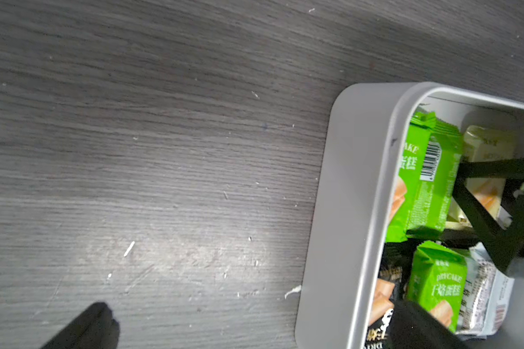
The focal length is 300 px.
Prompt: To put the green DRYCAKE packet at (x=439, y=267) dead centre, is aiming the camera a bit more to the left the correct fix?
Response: no

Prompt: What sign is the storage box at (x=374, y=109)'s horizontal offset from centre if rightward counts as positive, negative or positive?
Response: positive

